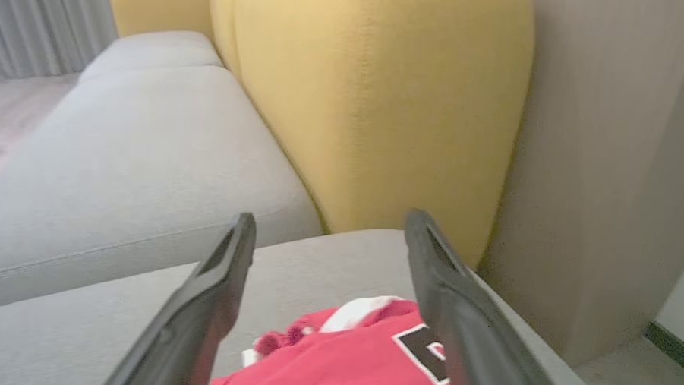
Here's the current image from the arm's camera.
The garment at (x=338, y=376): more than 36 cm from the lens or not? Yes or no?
No.

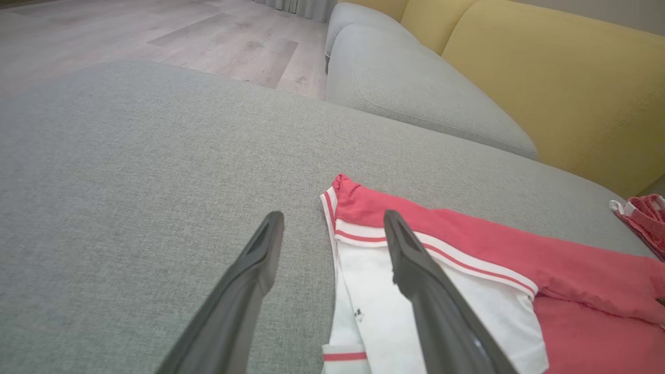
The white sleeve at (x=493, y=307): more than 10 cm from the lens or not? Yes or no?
Yes.

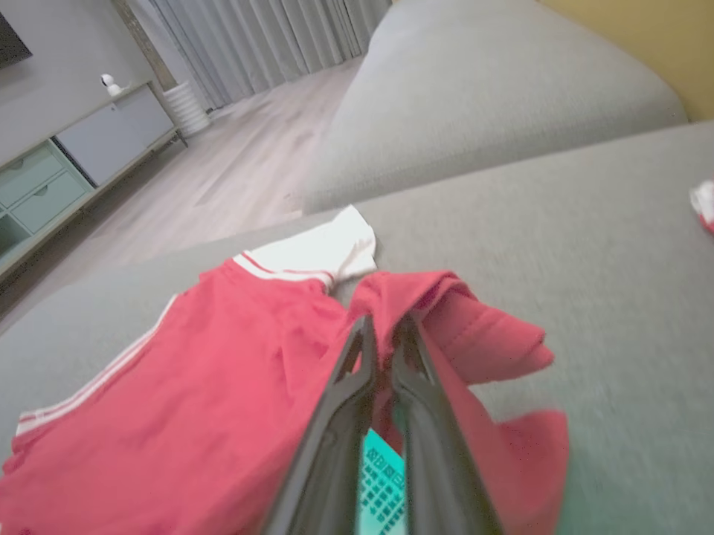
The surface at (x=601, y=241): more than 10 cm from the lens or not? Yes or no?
Yes.

